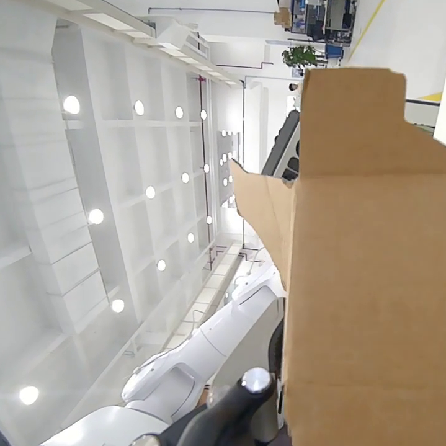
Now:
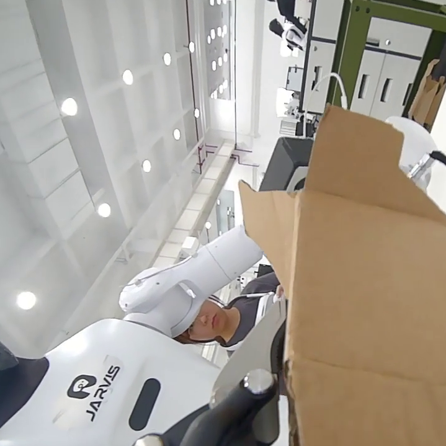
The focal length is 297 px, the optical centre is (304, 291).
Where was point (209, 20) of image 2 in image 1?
[221, 147]
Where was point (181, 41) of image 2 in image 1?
[197, 164]
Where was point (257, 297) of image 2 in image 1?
hidden
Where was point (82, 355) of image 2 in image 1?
[79, 444]
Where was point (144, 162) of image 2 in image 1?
[159, 262]
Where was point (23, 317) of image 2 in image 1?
[23, 414]
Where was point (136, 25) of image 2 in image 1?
[160, 151]
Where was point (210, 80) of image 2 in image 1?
[222, 194]
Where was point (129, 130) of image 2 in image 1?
[148, 235]
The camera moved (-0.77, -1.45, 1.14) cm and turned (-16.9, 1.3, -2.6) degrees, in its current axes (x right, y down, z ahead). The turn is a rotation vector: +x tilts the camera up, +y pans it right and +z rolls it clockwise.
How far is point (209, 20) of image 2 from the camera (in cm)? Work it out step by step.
Same point in image 1: (221, 147)
Lens distortion: too large to triangulate
Depth ≈ 566.0 cm
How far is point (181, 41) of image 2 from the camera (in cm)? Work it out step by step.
Same point in image 1: (197, 164)
Lens distortion: too large to triangulate
Depth ≈ 575.4 cm
